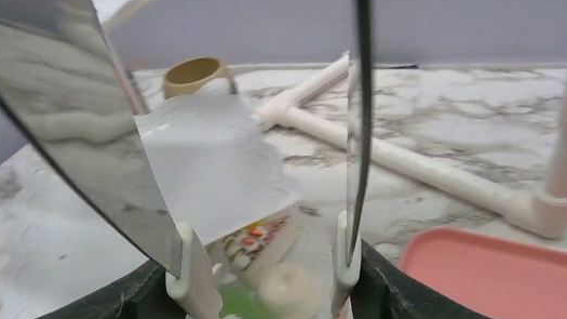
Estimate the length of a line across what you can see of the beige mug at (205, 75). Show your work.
Physical span ≈ 9.5 cm
Edges: (164, 79), (232, 74)
Span in pixels = √((232 − 164)² + (79 − 74)²) = 68 px
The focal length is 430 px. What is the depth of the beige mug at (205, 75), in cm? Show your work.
Distance = focal length × physical span / span in pixels = 430 × 9.5 / 68 = 60.1 cm
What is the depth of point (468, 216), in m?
0.41
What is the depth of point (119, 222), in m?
0.07
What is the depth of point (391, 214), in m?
0.43
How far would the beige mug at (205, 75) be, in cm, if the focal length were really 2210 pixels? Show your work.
Distance = focal length × physical span / span in pixels = 2210 × 9.5 / 68 = 308.8 cm
